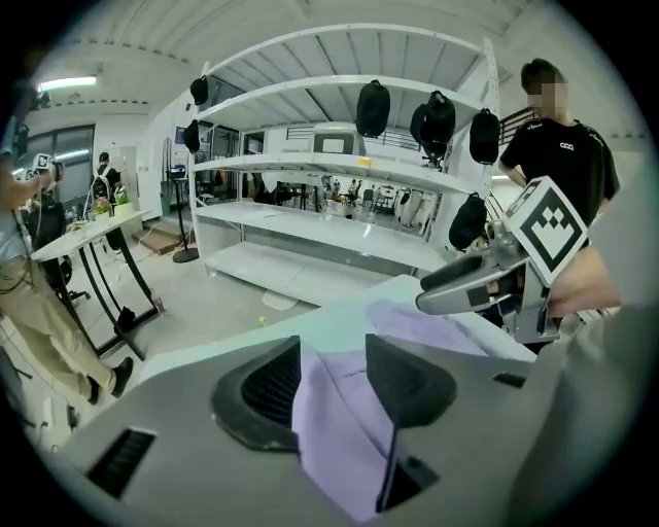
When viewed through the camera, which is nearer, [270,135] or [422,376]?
[422,376]

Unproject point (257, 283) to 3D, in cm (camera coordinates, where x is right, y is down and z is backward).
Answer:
(-56.6, 16.2, -113.8)

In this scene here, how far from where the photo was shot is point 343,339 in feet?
0.76

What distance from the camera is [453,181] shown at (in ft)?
1.74

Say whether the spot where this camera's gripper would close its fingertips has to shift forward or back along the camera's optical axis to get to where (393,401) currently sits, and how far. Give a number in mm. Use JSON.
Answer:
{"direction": "back", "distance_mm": 45}

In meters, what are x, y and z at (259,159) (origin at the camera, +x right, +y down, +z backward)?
(-0.396, -0.584, -0.730)

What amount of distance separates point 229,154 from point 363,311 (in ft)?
20.79

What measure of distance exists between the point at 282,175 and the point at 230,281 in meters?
1.47

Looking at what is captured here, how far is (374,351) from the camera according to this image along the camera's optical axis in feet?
0.29

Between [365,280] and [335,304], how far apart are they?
105.9cm

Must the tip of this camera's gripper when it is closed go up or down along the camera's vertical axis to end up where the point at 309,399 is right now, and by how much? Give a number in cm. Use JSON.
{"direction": "down", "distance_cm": 10.5}

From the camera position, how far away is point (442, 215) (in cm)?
101.0

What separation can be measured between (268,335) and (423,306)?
22.0 cm

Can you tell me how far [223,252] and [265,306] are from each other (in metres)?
0.81

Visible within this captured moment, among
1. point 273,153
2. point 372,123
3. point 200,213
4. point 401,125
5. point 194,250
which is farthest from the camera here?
point 194,250

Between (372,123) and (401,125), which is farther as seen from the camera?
(401,125)

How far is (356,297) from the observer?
0.33 meters

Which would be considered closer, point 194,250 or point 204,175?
point 194,250

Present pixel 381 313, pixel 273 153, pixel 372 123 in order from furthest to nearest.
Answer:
pixel 273 153 → pixel 372 123 → pixel 381 313

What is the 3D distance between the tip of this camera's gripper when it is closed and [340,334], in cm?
14.4

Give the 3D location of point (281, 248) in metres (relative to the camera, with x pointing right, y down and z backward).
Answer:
(-0.548, -0.160, -1.684)

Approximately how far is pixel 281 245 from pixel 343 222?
83.4 cm

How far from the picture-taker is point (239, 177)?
141.1cm

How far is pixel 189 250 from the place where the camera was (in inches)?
64.39

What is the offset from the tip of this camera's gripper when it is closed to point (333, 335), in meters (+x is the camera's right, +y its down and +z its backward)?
(-0.004, 0.063, -0.126)

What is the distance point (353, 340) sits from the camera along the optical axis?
0.760 ft

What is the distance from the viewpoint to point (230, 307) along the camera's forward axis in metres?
1.05
